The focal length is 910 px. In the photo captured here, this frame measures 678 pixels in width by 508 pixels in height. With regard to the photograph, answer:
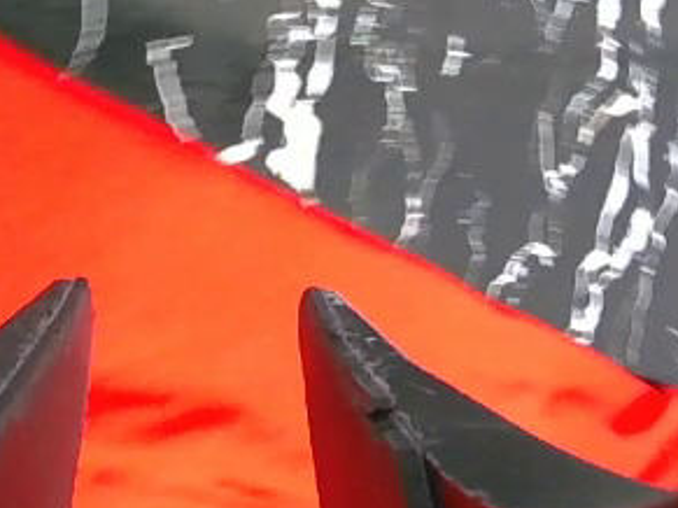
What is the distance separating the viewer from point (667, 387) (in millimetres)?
508

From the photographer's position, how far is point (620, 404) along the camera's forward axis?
467 millimetres

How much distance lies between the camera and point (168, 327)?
29.6 cm

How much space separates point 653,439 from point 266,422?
0.24 meters

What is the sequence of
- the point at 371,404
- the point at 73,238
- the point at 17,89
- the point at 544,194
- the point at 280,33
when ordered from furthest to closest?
1. the point at 544,194
2. the point at 280,33
3. the point at 73,238
4. the point at 17,89
5. the point at 371,404

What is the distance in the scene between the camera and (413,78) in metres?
0.35

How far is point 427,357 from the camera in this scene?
0.38m

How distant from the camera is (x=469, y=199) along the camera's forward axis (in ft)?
1.26

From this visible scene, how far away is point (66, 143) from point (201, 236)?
0.06 m

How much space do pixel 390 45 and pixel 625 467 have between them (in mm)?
250

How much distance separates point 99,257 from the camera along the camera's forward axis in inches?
10.83

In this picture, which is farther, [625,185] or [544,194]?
[625,185]

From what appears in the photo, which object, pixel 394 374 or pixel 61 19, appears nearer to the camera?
pixel 394 374

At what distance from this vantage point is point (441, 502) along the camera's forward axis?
72 mm

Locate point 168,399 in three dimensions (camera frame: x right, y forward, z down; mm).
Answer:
(-56, 299, 48)

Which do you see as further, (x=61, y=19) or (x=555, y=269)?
(x=555, y=269)

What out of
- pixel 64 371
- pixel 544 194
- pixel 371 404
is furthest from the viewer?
pixel 544 194

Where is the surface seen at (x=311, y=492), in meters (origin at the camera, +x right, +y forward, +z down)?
(-0.012, 0.353, 0.090)

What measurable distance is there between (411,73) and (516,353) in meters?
0.14

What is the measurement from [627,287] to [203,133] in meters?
0.26

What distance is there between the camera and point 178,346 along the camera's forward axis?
0.981 feet

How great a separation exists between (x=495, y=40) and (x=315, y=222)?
116 mm

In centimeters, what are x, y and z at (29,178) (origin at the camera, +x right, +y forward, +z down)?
(-9.0, 25.5, -2.2)
